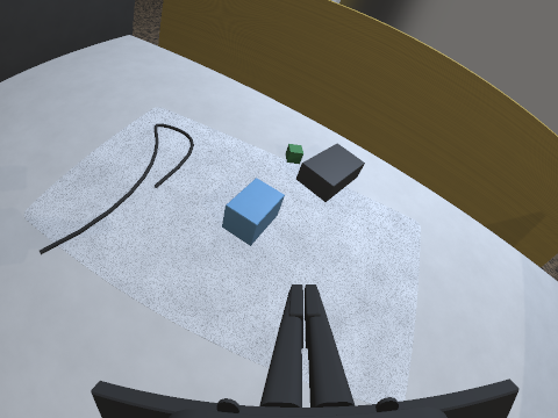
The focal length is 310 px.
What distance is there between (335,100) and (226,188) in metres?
0.482

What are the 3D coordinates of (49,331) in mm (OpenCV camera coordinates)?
(-269, 140, 269)

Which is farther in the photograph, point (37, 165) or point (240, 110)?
point (240, 110)

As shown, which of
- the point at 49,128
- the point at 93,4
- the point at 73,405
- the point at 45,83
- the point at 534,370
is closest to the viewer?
the point at 73,405

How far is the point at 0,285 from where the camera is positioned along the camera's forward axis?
277 millimetres

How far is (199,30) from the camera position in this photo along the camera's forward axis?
2.937ft

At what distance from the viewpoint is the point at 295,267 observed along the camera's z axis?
420 millimetres

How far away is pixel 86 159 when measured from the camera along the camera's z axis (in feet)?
1.484

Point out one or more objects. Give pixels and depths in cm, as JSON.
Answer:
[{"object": "block", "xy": [252, 210], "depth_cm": 40.6}, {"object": "box", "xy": [329, 171], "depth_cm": 51.9}]

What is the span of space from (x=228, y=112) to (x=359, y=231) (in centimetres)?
37.8

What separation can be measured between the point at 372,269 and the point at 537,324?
1.352 ft

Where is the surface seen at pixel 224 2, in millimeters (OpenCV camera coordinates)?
(-178, -631, 791)

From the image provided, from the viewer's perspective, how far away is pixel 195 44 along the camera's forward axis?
3.068ft

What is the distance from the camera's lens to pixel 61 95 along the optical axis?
21.78 inches

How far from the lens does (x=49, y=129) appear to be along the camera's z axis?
47.6 centimetres

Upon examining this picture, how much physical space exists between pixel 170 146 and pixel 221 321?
0.327 m

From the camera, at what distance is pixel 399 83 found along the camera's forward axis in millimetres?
686
